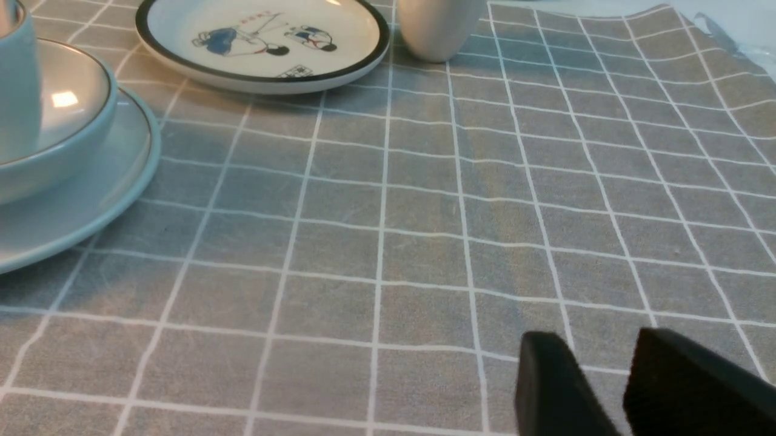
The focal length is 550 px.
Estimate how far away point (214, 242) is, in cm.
28.9
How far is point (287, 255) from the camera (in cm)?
29.0
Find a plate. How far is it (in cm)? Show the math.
Position in the image: (249, 46)
Edge pixels: (145, 47), (387, 47)
Apparent size = 387 - 145 = 242 px
Physical size ≈ 17.3 cm
Distance = focal length * physical size / apparent size = 550 * 17.3 / 242 = 39.3 cm
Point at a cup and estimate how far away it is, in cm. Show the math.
Position in the image: (438, 22)
Edge pixels: (401, 31), (471, 31)
Apparent size = 471 - 401 = 70 px
Physical size ≈ 5.8 cm
Distance = focal length * physical size / apparent size = 550 * 5.8 / 70 = 45.6 cm
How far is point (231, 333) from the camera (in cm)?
25.1
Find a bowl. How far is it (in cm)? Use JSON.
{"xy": [79, 86], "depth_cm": 31.0}
